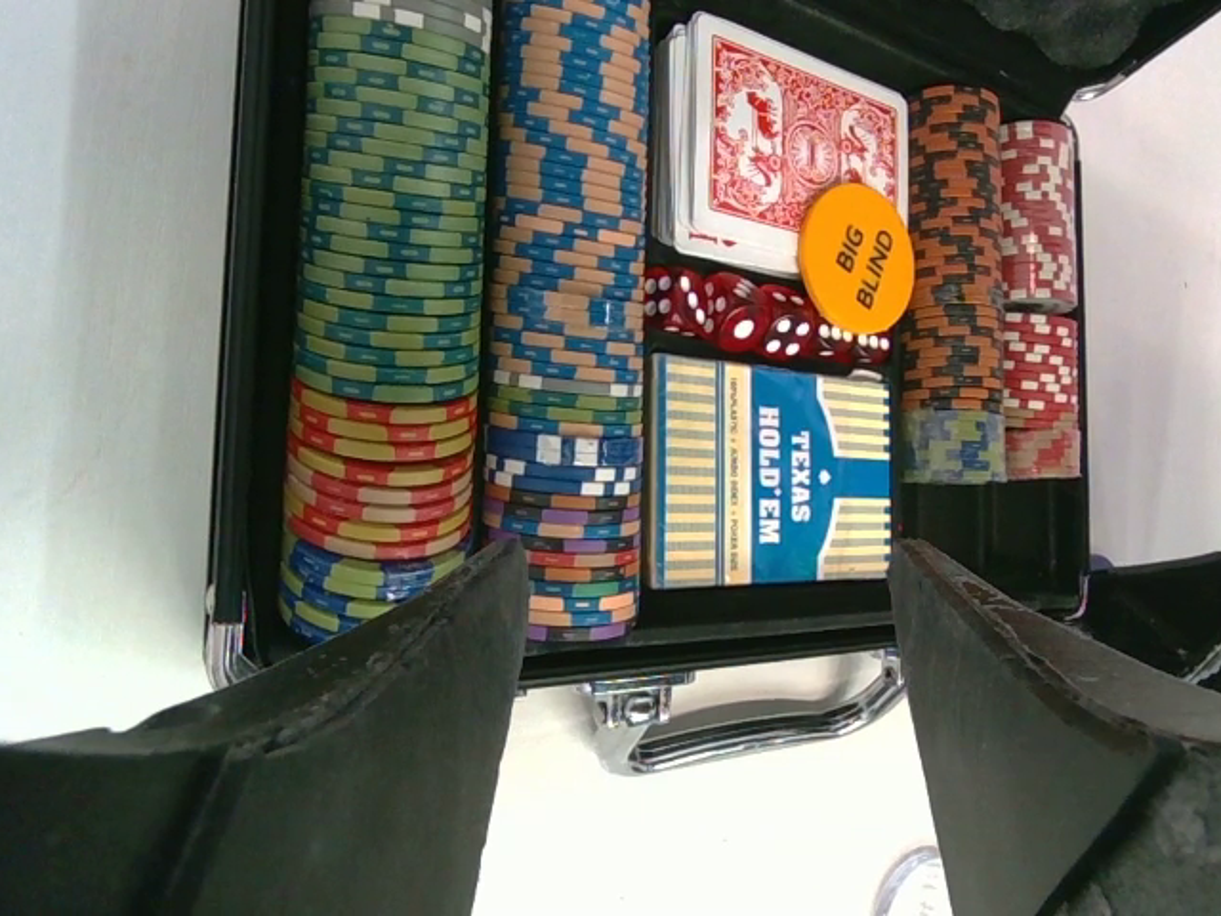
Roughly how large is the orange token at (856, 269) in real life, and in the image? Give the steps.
True size: about 5.0 cm
Edge pixels: (856, 184), (856, 334)
Apparent size = 334 - 184 = 150 px
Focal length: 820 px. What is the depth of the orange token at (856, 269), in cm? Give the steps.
Distance from the camera = focal length * true size / apparent size = 820 * 5.0 / 150 = 27.3 cm
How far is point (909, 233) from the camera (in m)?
0.28
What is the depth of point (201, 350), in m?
0.19
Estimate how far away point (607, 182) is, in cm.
20.3
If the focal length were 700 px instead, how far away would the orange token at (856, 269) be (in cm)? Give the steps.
Distance from the camera = focal length * true size / apparent size = 700 * 5.0 / 150 = 23.3 cm
